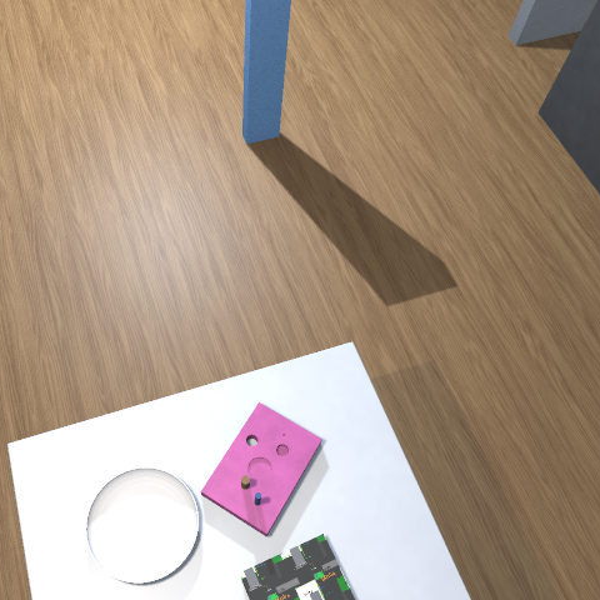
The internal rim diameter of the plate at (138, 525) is 17.4 cm.
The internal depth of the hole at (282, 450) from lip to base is 0.8 cm.
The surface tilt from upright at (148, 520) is 90 degrees.
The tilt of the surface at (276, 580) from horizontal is 0 degrees.
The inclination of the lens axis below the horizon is 59 degrees.
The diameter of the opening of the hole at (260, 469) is 4.0 cm.
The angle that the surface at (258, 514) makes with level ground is 0 degrees.
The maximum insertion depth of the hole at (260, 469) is 0.4 cm.
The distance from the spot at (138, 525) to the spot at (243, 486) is 17.9 cm.
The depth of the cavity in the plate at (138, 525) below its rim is 1.9 cm.
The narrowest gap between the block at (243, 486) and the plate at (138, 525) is 1.4 cm.
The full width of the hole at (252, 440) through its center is 2.0 cm.
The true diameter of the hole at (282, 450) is 2.1 cm.
